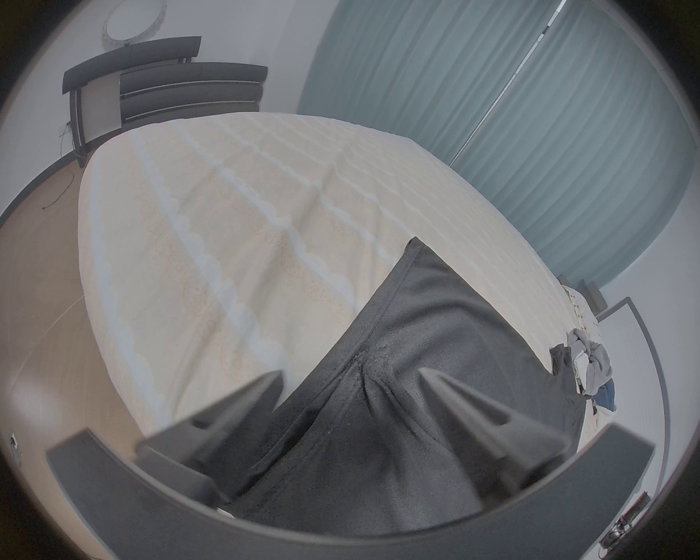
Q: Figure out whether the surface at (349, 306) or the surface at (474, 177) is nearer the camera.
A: The surface at (349, 306).
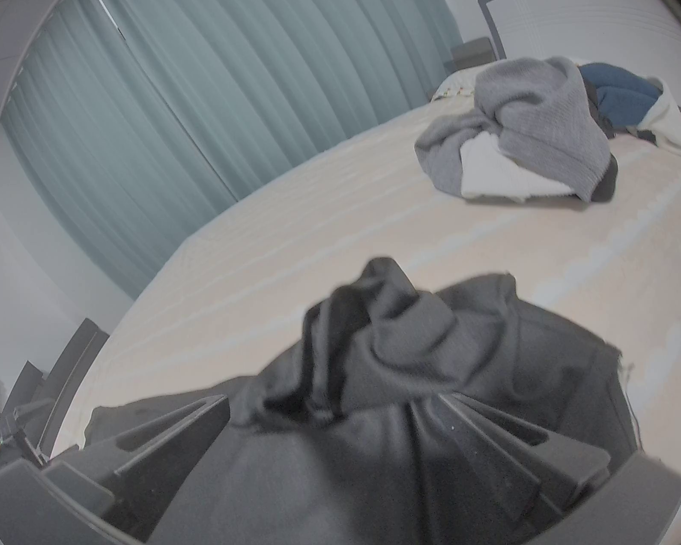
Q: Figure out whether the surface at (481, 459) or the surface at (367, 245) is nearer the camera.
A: The surface at (481, 459).
